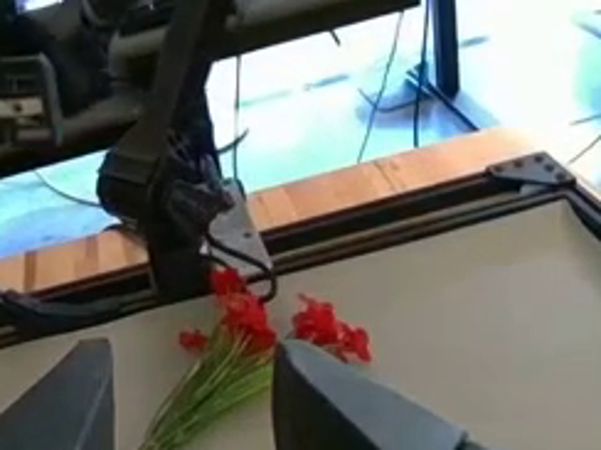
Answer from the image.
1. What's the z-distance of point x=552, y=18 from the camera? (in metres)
around 3.44 metres
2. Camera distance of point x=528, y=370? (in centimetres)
around 65 centimetres
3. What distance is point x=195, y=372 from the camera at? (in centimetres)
around 66 centimetres
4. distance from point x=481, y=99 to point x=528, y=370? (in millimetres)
around 2456 millimetres
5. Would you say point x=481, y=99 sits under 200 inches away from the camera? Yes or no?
yes
